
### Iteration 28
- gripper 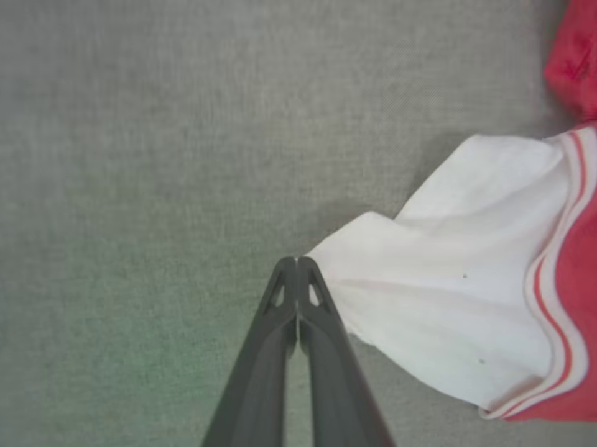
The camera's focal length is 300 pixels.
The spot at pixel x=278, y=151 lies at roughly 125mm from the camera.
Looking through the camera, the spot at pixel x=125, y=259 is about 114mm away.
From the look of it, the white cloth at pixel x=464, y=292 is 127mm from the camera.

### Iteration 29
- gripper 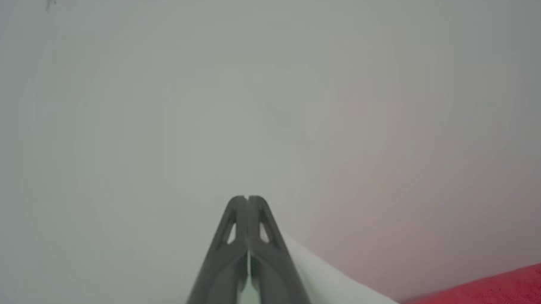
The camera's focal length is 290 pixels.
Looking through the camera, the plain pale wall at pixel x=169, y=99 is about 183mm away.
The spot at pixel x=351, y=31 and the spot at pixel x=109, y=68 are 146mm apart.
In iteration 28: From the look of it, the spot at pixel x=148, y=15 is 119mm from the camera.
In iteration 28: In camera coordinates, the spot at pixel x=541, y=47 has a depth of 151mm.
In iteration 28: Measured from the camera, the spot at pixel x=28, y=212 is 109mm away.
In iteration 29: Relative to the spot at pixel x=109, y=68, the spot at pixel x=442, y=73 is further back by 33mm.
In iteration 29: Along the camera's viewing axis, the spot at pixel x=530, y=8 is 196mm out.
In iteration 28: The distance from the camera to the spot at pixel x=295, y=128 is 126mm.
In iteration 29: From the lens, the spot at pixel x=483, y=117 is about 220mm away.
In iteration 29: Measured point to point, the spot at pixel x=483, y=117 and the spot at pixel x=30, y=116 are 311mm apart.
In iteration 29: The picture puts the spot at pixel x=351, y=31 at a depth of 185mm.
